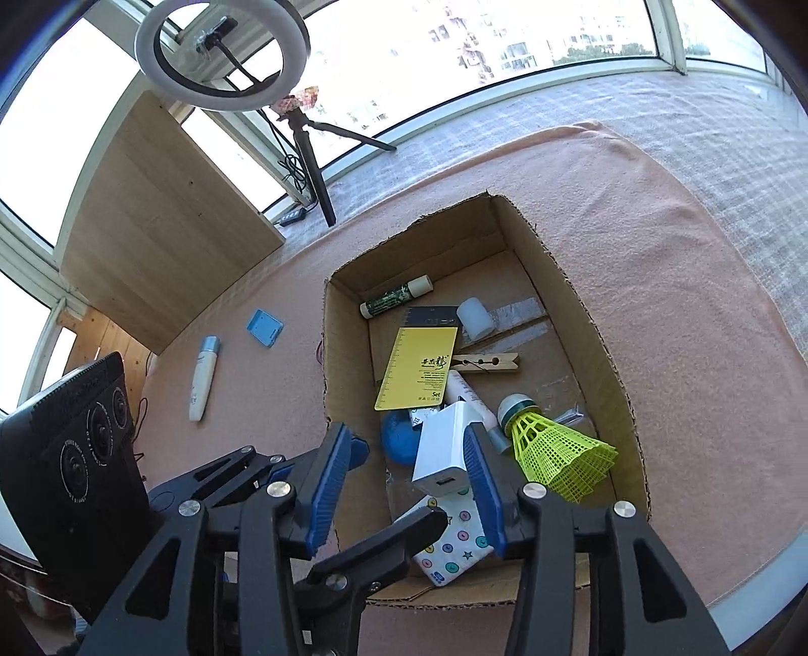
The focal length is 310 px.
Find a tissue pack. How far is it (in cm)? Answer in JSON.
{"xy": [455, 548], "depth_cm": 15.2}
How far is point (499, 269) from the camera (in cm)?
25.2
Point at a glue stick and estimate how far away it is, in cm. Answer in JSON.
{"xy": [397, 296], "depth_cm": 27.7}
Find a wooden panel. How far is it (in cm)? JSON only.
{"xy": [167, 242], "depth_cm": 44.2}
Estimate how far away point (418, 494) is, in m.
0.206
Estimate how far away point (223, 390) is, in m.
0.401
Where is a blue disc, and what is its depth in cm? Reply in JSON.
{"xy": [397, 438], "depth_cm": 21.8}
